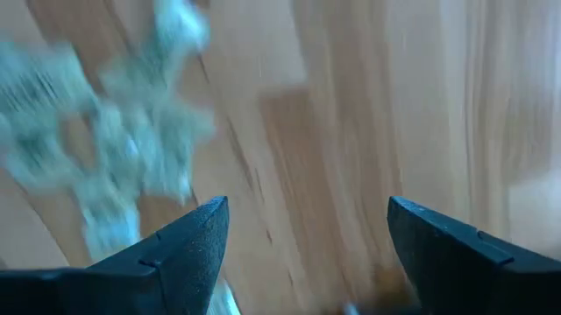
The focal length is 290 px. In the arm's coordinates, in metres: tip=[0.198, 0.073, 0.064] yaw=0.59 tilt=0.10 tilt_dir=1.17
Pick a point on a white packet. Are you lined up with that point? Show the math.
White packet: at (46, 87)
Spot straight below the gripper: (290, 151)
Offset right in the picture ≈ -0.132 m
Offset up in the picture ≈ 0.042 m
Picture right, in the arm's axes = (cos(yaw), sin(yaw)) = (cos(0.59), sin(0.59)) = (0.831, 0.556)
Picture up, in the arm's axes = (-sin(yaw), cos(yaw)) = (-0.556, 0.831)
Move = offset right × picture right + offset up × picture up = -0.132 × (0.831, 0.556) + 0.042 × (-0.556, 0.831) = (-0.133, -0.038) m
Goal = tip + move = (0.198, 0.073) + (-0.133, -0.038) = (0.065, 0.035) m
Distance to move = √((-0.133)² + (-0.038)²) = 0.138 m
Lined up (within 0.02 m)? 0.138 ≥ 0.02, so no
